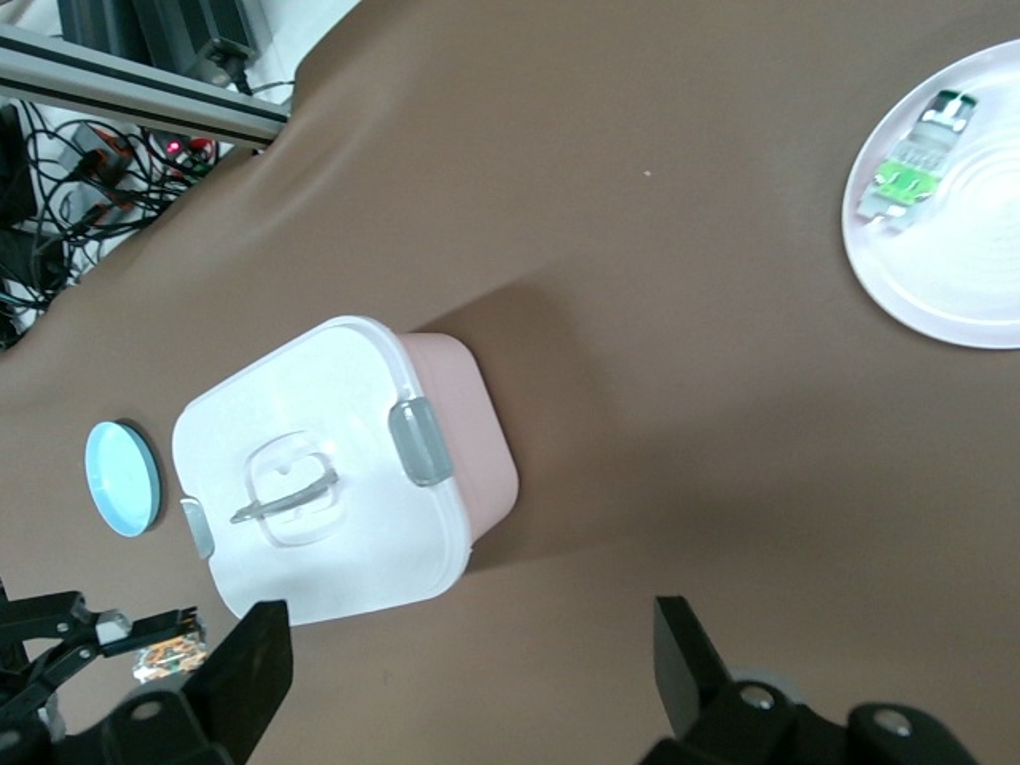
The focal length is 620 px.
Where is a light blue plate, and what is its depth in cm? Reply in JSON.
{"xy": [121, 474], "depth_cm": 96.5}
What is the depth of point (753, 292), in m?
0.47
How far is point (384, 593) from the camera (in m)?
0.51
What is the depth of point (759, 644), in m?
0.51
